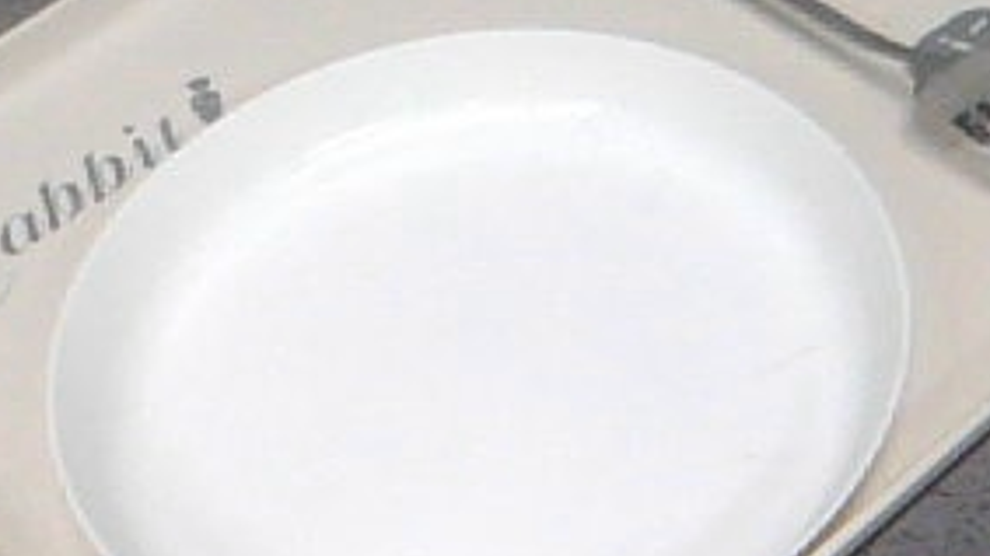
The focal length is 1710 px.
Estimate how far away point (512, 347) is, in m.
0.38
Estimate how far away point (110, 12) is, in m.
0.47
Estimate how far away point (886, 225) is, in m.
0.37
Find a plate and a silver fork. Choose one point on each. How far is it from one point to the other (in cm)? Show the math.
Plate: at (488, 354), depth ≈ 37.9 cm
Silver fork: at (984, 99), depth ≈ 39.1 cm
Gap in the image plane ≈ 12.7 cm
Depth gap = 39.1 - 37.9 = 1.2 cm
Distance = √(gap in the image plane² + depth gap²) = √(12.7² + 1.2²) = 12.8 cm
